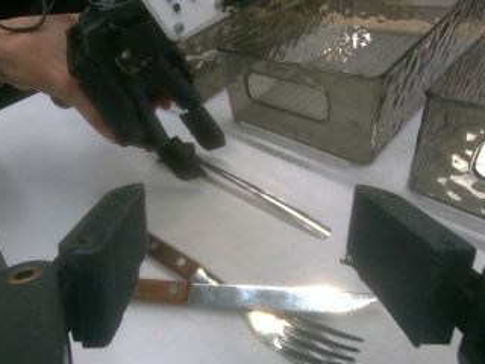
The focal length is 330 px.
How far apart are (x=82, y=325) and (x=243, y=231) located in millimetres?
177

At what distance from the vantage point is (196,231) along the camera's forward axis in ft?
0.81

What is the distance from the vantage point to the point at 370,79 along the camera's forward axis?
21.9 cm

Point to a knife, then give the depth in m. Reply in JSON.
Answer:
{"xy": [261, 298], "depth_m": 0.195}

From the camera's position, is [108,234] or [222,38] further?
[222,38]

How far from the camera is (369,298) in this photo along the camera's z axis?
7.50 inches

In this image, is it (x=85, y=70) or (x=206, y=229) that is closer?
(x=85, y=70)

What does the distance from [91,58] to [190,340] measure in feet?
0.58

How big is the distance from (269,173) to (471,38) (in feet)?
0.84

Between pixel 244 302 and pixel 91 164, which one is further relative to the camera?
pixel 91 164

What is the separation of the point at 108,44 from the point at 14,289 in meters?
0.18

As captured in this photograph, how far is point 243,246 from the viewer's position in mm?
230

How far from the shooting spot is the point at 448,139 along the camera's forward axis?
0.20 m

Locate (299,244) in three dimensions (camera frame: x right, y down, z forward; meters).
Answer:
(0.038, 0.042, 0.225)

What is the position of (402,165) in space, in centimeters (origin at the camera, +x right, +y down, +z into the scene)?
(12.3, -1.2, 26.5)

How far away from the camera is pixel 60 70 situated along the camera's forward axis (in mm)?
227

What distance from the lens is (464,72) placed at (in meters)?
0.23

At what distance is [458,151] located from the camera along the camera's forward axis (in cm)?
20.2
